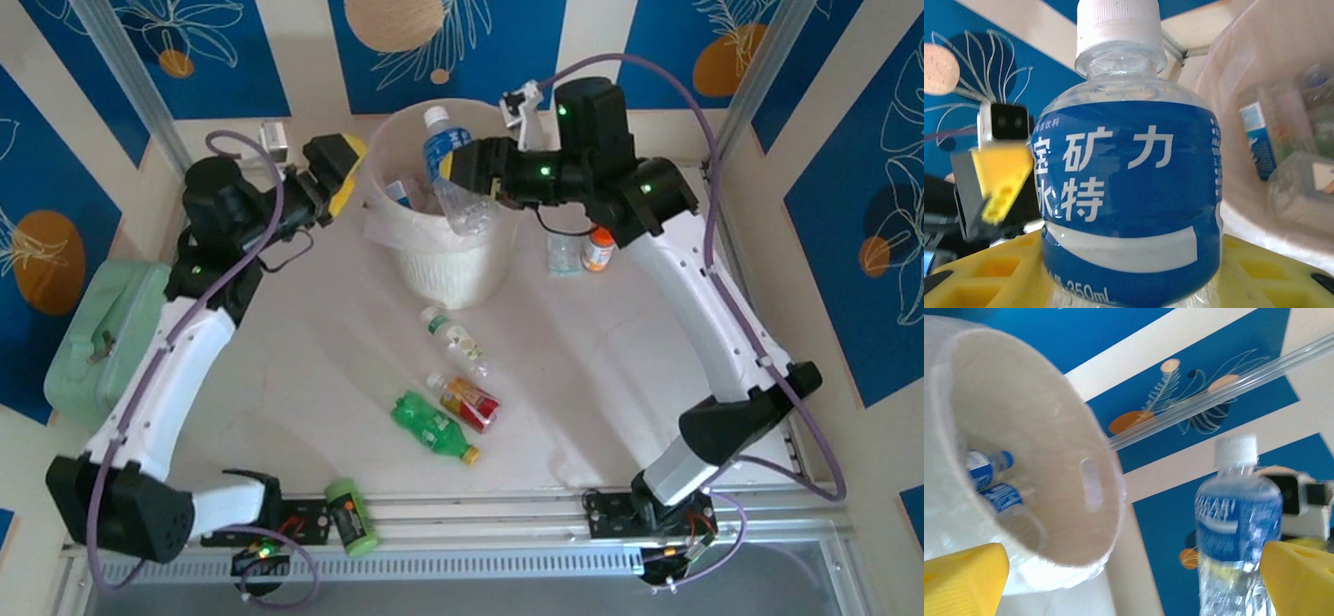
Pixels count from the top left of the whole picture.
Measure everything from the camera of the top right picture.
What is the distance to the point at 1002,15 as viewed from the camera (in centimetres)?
57.1

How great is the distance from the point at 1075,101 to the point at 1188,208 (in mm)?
41

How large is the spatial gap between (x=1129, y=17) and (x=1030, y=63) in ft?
2.043

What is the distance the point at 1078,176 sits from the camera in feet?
0.201

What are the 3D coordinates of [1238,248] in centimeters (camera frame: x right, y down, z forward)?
(3.4, 2.9, 7.7)

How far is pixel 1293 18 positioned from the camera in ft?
0.866

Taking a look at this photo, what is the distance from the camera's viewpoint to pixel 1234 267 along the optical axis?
0.066 m

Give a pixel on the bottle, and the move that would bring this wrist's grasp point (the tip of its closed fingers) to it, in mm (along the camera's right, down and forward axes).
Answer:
(1129,192), offset (-1, -25, -36)

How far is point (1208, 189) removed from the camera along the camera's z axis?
6.7cm

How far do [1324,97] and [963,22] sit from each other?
672 millimetres

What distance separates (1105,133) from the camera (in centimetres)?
6.0

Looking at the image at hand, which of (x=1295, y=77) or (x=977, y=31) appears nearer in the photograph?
(x=1295, y=77)

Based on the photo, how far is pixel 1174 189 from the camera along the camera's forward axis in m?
0.061

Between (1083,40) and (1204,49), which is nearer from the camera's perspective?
(1083,40)

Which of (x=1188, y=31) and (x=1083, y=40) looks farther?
(x=1188, y=31)

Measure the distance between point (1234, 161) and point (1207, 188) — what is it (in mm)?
244

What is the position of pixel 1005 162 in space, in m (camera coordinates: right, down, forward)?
(-0.082, 0.005, 0.169)

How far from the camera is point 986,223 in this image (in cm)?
18.4
